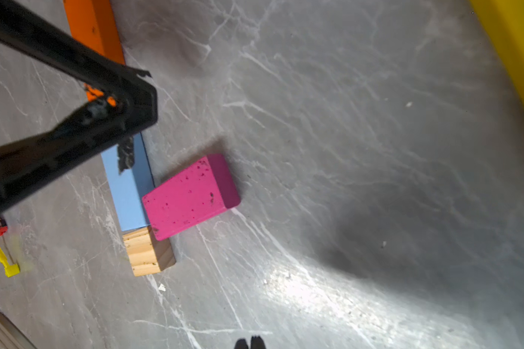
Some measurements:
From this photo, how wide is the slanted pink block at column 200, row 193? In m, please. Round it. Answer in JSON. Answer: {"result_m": 0.03}
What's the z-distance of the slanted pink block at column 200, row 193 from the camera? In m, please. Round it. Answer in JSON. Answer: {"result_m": 0.13}
